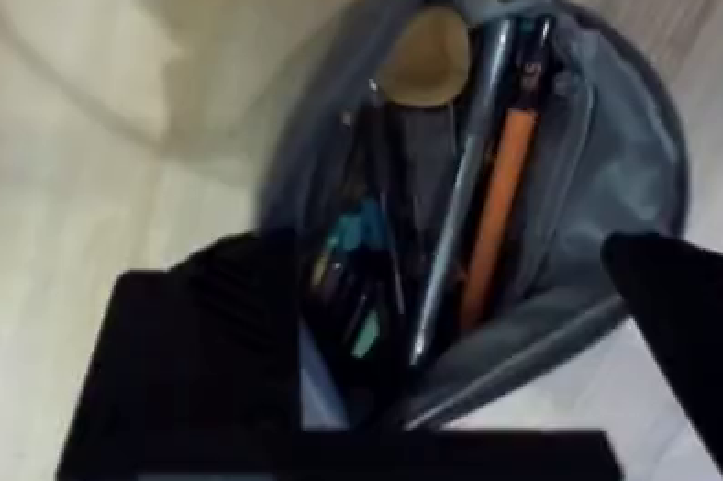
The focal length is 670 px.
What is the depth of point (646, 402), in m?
0.355
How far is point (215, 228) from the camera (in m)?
0.310
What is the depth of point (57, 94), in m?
0.283
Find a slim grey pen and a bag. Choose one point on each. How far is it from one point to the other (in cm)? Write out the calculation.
Slim grey pen: pixel (500, 30), depth ≈ 23.9 cm
Bag: pixel (606, 177), depth ≈ 22.8 cm
Gap in the image plane ≈ 6.2 cm
Depth gap = 23.9 - 22.8 = 1.1 cm
Straight-line distance = √(gap in the image plane² + depth gap²) = √(6.2² + 1.1²) = 6.3 cm
